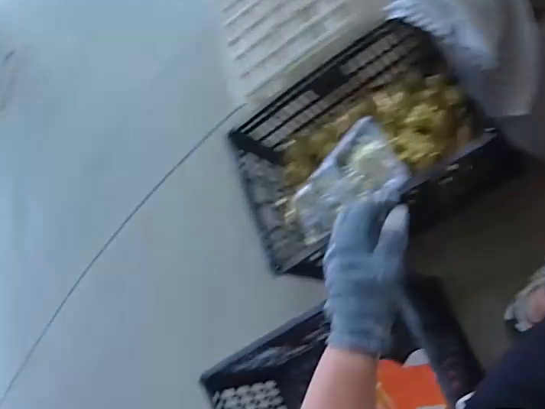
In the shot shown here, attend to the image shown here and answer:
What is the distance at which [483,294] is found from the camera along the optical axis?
87.0 cm

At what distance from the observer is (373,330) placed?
0.369 metres

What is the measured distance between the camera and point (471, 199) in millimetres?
845

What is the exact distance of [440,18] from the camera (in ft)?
2.247

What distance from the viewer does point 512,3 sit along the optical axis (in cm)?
72.7
